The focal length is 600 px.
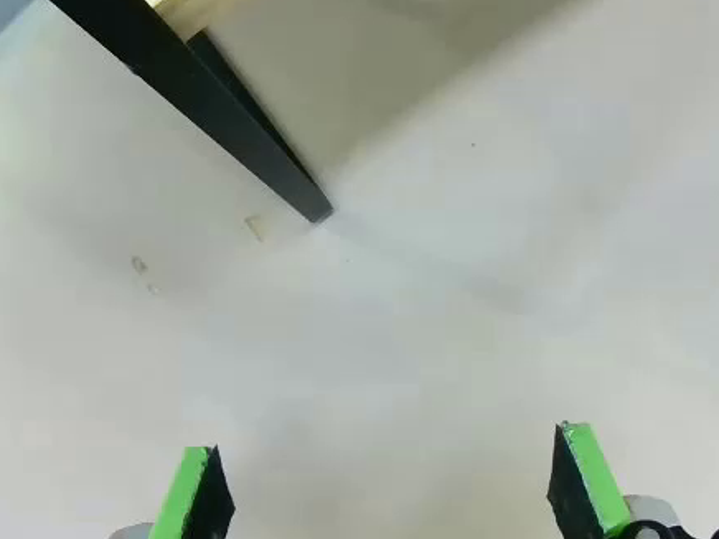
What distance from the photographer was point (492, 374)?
23.6cm

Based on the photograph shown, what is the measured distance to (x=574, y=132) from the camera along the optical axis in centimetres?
24.2

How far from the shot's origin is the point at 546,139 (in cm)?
24.3

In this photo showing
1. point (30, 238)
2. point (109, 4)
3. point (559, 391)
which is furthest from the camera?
point (30, 238)

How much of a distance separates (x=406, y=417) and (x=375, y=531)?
5.1 centimetres

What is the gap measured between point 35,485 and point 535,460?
0.794 ft

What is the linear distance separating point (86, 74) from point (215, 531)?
25.4 centimetres

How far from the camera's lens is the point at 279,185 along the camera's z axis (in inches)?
7.66

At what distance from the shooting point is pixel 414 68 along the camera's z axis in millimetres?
256

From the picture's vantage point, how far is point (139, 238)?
0.267 m

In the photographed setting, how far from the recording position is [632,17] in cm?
24.4

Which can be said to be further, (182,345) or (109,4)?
(182,345)

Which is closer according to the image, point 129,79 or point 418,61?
point 418,61

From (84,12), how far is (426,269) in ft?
0.595

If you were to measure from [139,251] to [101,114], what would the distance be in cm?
7.8

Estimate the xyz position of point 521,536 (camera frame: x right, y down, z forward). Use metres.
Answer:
(0.068, 0.111, 0.226)

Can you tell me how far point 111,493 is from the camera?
0.255 m

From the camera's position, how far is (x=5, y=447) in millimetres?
267

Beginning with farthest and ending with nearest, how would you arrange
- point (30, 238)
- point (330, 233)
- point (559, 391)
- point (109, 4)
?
1. point (30, 238)
2. point (330, 233)
3. point (559, 391)
4. point (109, 4)

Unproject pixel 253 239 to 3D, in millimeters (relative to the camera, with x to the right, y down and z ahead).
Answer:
(-46, -13, 258)

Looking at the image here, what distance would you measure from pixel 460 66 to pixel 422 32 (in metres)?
0.025

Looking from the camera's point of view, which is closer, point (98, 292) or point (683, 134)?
point (683, 134)

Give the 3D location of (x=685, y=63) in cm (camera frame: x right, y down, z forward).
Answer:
(15.1, -9.5, 23.7)
